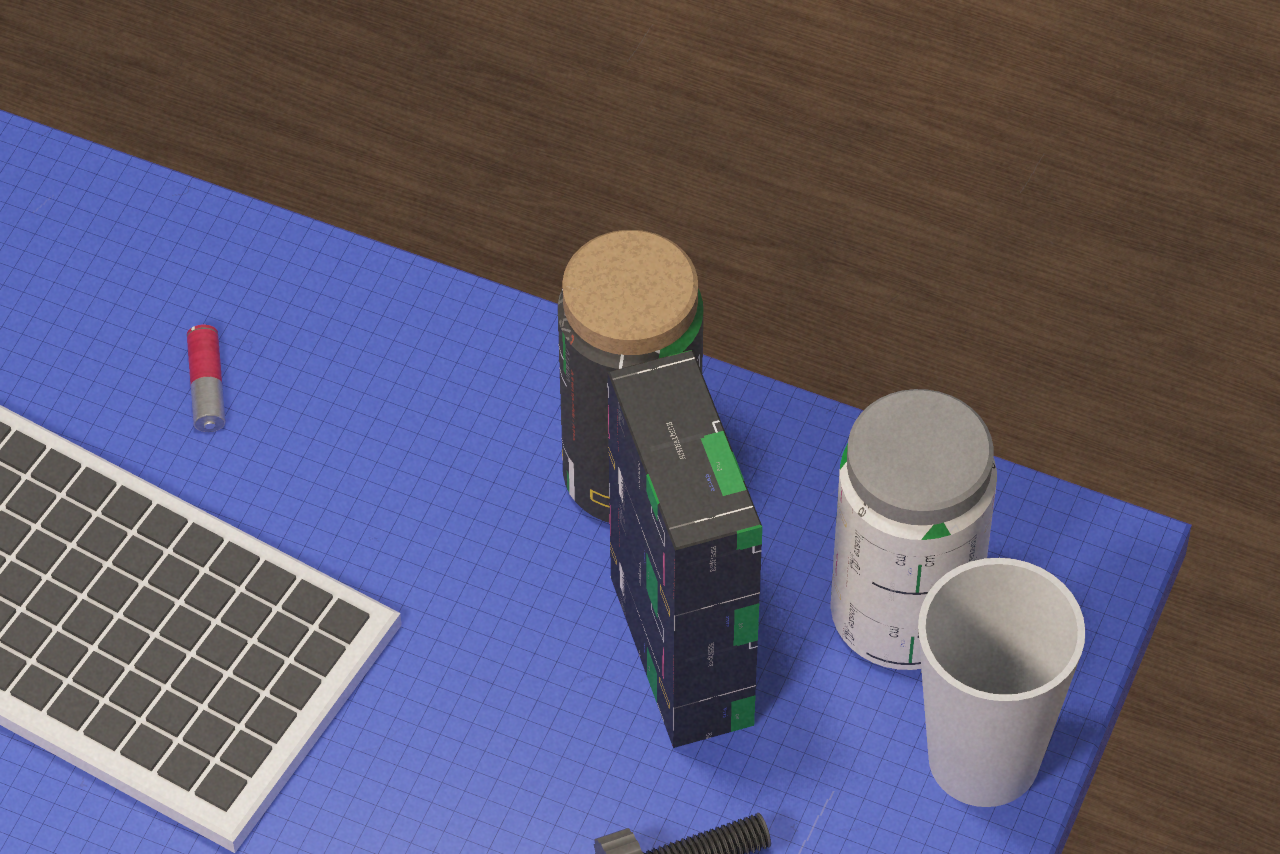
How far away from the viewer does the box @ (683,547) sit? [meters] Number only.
1.65

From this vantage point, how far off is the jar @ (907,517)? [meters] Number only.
1.70

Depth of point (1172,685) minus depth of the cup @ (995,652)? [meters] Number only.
0.82

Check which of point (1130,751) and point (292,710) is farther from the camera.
point (1130,751)

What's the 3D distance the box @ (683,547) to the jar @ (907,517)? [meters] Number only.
0.11

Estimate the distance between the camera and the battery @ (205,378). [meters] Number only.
1.87

